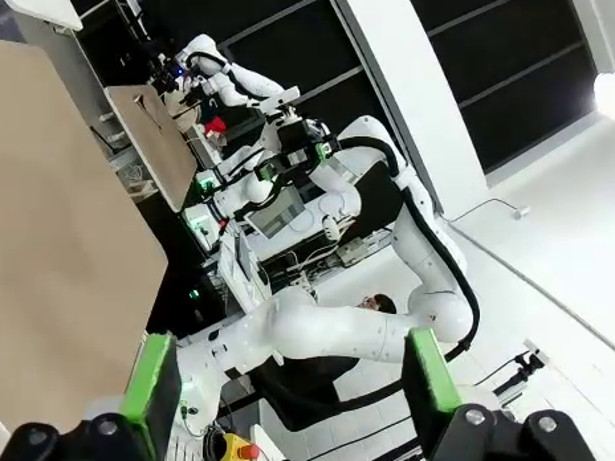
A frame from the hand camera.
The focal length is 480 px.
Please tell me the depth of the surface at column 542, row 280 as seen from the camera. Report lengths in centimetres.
353.9 centimetres

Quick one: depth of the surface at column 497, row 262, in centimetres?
408.0 centimetres

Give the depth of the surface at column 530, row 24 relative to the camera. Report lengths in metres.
4.935 metres

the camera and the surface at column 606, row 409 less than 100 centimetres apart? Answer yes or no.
no

